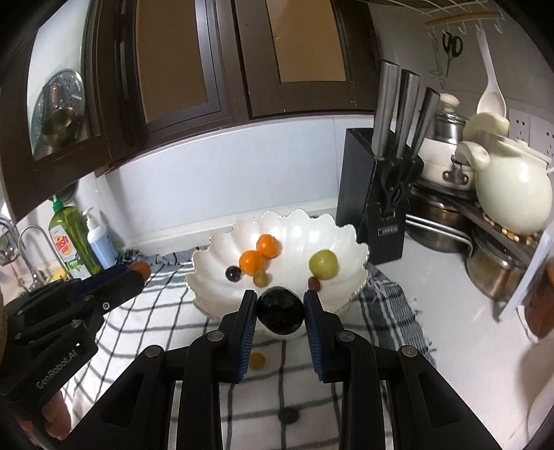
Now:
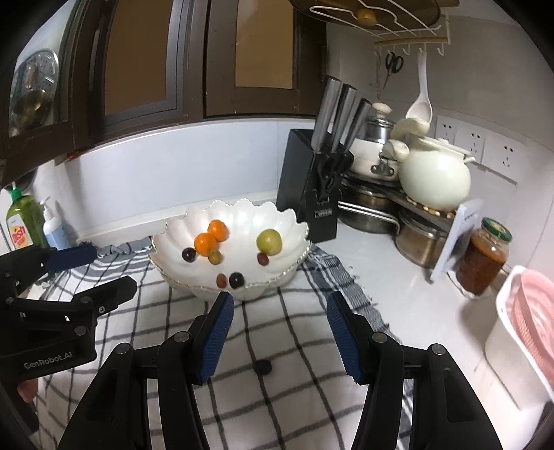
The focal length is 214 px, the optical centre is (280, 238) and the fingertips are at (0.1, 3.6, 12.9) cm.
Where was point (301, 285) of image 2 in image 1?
[354, 320]
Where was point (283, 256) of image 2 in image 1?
[338, 283]
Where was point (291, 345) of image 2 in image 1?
[326, 395]
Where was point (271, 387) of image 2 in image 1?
[293, 437]
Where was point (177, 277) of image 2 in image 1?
[217, 299]
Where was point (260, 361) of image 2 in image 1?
[288, 409]
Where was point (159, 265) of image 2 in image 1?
[195, 288]
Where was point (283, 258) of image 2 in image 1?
[338, 285]
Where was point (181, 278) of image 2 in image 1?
[222, 300]
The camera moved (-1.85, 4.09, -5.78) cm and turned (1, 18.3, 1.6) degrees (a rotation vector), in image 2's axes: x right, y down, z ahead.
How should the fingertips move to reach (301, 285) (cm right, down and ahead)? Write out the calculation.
In image 1: (354, 320)
Lens distortion: too large to triangulate
Depth by eye: about 34.9 cm
Right of the camera: about 3.5 cm
Down from the camera: about 7.9 cm
From the fingertips = (right, down, depth) - fingertips = (3.5, 7.9, 34.9) - (0.1, 3.6, 12.9) = (3.4, 4.3, 22.0) cm
Between the fingers? no
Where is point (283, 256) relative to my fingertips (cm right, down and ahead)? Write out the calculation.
In image 1: (338, 283)
Lens distortion: small
Corrected for the turn = (338, 283) rotated by (-1, -18.3, -1.6) degrees = (270, 285)
Shift in y = 285 - 256 = 29 px
Pixels from centre = 285 - 238 = 47 px
Depth = (focal length * move down - pixels from centre * move ahead) / shift = (214 * 4.09 - 47 * (-5.78)) / 29 = (875.26 - (-271.66)) / 29 = 1146.92 / 29 = 39.5 cm
Right of the camera = (x - centre x) * depth / focal length = (283 - 280) * 39.5 / 214 = 0.6 cm
Down from the camera = (y - centre y) * depth / focal length = (256 - 238) * 39.5 / 214 = 3.3 cm
From the fingertips = (right, down, depth) - fingertips = (0.6, 3.3, 39.5) - (0.1, 3.6, 12.9) = (0.5, -0.3, 26.6) cm
Between the fingers? no
